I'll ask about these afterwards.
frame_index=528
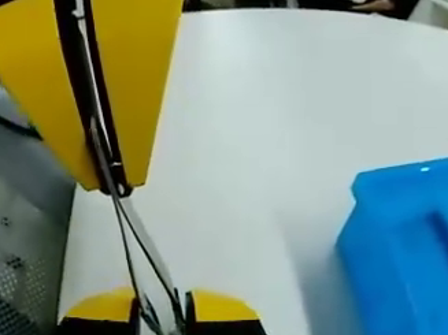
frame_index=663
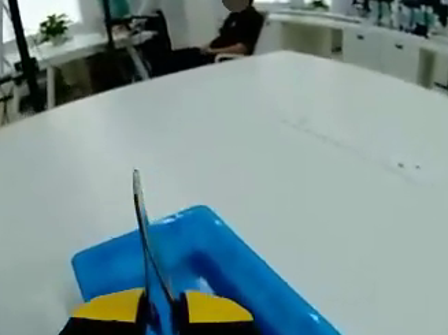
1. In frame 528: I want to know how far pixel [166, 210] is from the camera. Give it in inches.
7.4 inches.
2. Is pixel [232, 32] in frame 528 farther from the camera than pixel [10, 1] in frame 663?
No.
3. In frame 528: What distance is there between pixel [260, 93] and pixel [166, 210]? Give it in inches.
7.1 inches.
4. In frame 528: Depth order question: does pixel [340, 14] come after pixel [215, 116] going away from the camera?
Yes.
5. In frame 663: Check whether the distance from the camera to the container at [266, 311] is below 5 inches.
No.
